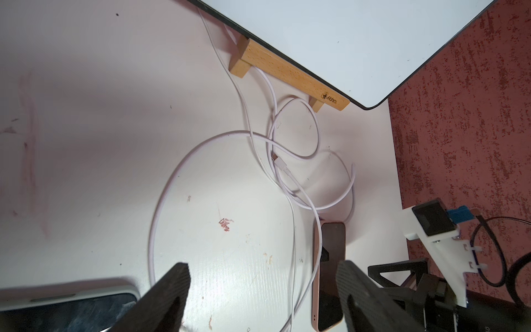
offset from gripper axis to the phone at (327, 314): 9.8 cm right, 23.5 cm down.
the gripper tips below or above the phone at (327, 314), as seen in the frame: Above.
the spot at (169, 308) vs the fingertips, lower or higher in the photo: Lower.
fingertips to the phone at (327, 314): 27.2 cm.
